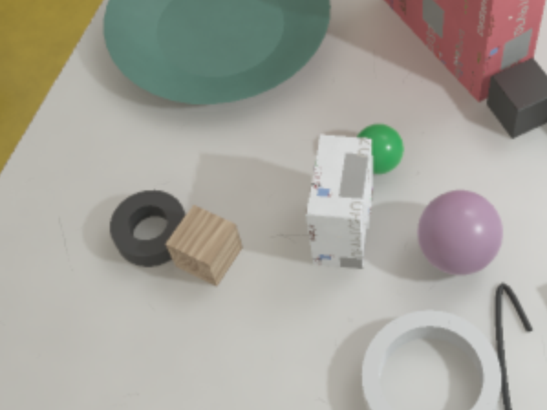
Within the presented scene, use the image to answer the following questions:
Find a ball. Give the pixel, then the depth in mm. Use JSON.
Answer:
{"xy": [383, 147], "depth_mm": 755}

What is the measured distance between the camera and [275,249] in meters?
0.764

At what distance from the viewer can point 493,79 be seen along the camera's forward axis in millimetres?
776

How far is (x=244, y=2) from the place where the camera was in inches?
35.32

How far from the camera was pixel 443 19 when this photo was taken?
2.599 ft

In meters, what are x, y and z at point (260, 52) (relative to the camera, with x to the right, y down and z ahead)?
(-0.011, -0.142, 0.864)

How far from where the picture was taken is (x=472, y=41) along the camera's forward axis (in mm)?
764

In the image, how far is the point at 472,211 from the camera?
0.687 m

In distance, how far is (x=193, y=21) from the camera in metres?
0.892

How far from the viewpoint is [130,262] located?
0.771m
